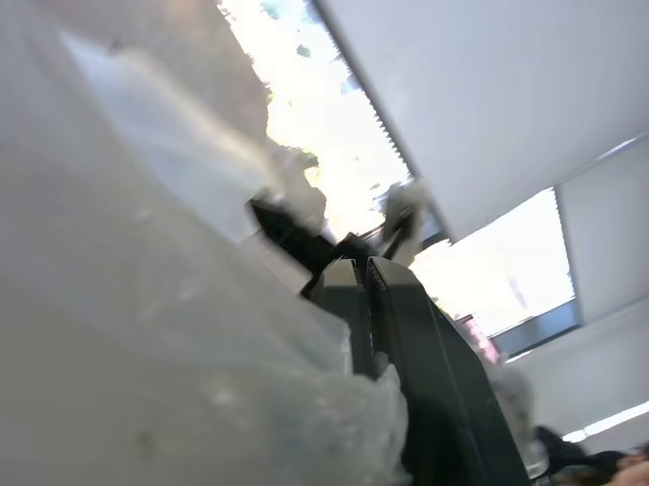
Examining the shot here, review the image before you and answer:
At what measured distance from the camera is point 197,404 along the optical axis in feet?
0.268

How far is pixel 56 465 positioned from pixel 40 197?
93 millimetres

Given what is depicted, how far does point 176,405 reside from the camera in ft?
0.271

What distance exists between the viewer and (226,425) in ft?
0.256

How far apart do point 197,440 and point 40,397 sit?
64mm

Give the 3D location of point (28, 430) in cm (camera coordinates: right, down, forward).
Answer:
(-7.8, 5.0, 10.5)

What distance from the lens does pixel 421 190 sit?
11.30 inches

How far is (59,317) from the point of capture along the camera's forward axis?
0.115 meters

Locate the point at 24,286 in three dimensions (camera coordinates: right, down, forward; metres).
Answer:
(-0.092, 0.013, 0.122)

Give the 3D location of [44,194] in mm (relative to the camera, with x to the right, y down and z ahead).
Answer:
(-103, -19, 146)

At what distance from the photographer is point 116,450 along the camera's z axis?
83mm

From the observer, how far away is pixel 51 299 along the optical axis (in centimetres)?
11.8

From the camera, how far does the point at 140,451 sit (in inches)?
3.11

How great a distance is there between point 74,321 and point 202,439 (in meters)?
0.065

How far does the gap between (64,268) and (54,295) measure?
1.1 cm

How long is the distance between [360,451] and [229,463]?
25 mm

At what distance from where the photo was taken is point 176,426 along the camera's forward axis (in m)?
0.079
